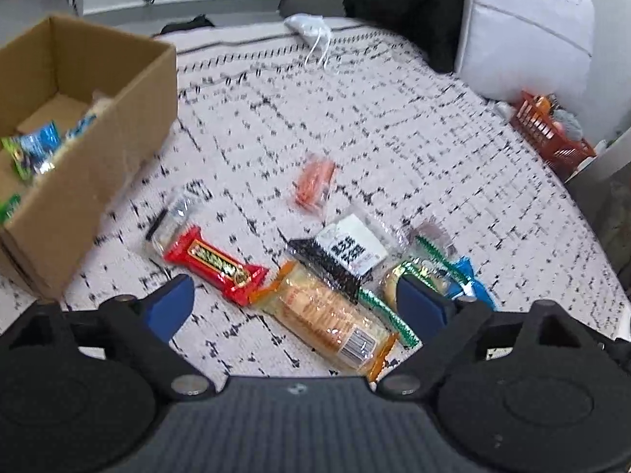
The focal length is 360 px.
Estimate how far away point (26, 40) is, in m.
0.242
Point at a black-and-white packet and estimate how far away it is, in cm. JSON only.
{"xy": [345, 248], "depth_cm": 27.8}
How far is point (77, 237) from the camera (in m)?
0.205
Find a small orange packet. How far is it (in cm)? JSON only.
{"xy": [315, 180], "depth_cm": 32.3}
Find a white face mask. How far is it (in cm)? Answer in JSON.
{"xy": [311, 27], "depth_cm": 47.8}
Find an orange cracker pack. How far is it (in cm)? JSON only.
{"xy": [330, 316], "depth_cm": 23.4}
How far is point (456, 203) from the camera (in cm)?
38.1
